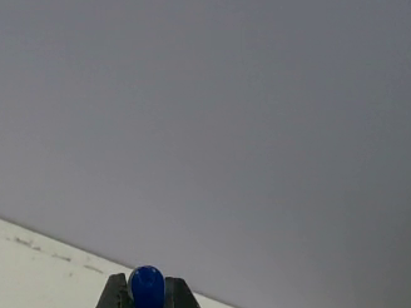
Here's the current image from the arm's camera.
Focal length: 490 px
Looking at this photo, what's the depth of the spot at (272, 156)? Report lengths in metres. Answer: 0.310 m
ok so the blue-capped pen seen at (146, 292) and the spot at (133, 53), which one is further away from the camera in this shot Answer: The spot at (133, 53)
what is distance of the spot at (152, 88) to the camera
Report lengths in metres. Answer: 0.302 m
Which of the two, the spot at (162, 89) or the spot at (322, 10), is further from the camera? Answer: The spot at (162, 89)
